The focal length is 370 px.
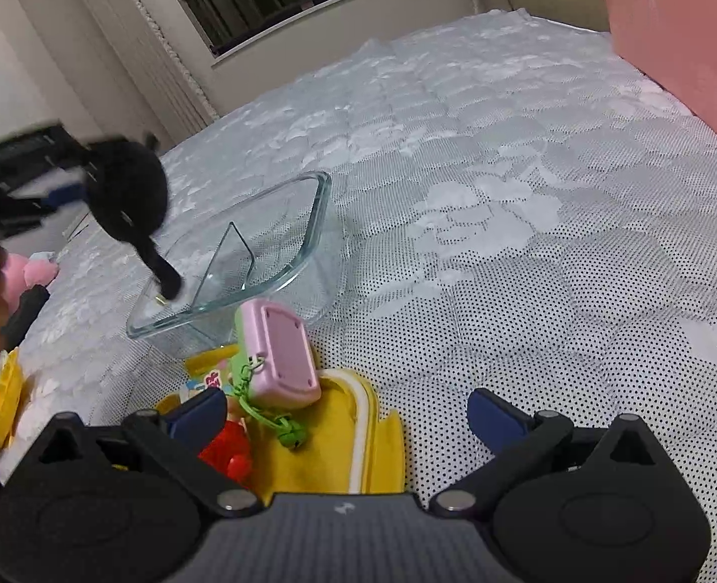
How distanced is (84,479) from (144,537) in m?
0.019

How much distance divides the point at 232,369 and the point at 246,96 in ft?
7.275

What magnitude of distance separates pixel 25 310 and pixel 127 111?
62.70 inches

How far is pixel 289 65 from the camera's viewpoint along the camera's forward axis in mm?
1826

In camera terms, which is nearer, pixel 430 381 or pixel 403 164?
pixel 430 381

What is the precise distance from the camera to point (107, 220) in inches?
7.79

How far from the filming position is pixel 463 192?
11.46 inches

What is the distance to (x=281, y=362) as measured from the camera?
0.590ft

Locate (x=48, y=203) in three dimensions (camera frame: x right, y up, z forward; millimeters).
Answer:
(-243, 72, 213)

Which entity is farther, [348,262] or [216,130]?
[216,130]

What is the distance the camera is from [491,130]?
1.137 feet

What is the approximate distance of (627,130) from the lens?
26.0 cm

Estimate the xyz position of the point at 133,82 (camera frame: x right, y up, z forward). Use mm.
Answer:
(-1387, 1325, 1746)

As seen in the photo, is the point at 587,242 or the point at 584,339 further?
the point at 587,242

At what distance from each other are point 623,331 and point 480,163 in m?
0.206

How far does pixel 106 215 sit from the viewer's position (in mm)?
195

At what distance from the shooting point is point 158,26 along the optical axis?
156.8cm

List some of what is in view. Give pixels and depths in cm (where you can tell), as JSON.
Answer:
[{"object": "clear glass dish", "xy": [315, 200]}, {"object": "pink-and-green case", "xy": [280, 362], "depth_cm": 18.0}, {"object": "red toy", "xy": [228, 449], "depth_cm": 15.7}, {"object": "quilted bedcover", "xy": [521, 240], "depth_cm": 22.9}, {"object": "yellow pouch", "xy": [315, 462], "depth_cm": 17.7}]
